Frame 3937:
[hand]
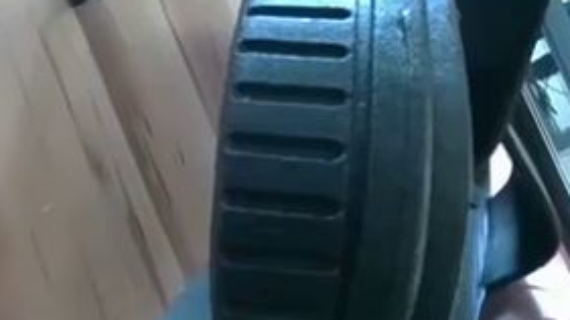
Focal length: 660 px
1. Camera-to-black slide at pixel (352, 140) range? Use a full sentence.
The black slide at pixel (352, 140) sits 0.068 meters from the camera.
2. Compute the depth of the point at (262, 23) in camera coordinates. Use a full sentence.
The distance from the camera to the point at (262, 23) is 0.073 meters.
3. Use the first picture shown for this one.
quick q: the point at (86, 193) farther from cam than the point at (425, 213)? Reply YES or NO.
YES
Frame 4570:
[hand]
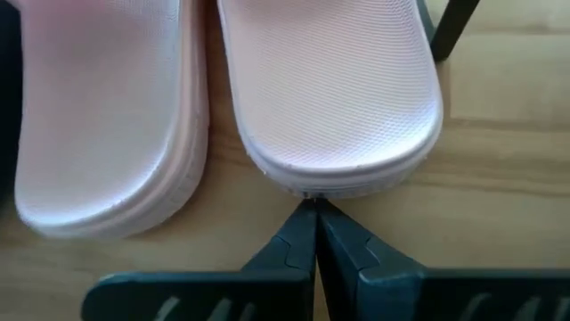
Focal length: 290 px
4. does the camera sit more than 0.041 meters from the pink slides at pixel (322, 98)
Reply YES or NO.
YES
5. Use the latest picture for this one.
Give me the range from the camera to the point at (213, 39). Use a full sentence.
The depth at the point at (213, 39) is 0.154 meters.
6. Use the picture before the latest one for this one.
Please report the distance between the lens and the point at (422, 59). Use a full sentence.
The range from the camera to the point at (422, 59) is 0.071 meters.
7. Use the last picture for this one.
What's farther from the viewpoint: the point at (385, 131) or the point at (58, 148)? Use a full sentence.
Of the point at (385, 131) and the point at (58, 148), the more distant from the viewpoint is the point at (58, 148).
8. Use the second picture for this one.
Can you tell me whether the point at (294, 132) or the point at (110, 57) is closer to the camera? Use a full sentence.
Of the point at (110, 57) and the point at (294, 132), the one nearer the lens is the point at (294, 132).
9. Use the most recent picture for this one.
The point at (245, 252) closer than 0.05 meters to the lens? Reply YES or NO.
NO
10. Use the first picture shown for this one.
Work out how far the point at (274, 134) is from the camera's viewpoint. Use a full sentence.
The distance between the lens and the point at (274, 134) is 0.068 meters.
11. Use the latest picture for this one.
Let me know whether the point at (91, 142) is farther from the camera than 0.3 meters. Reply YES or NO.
NO
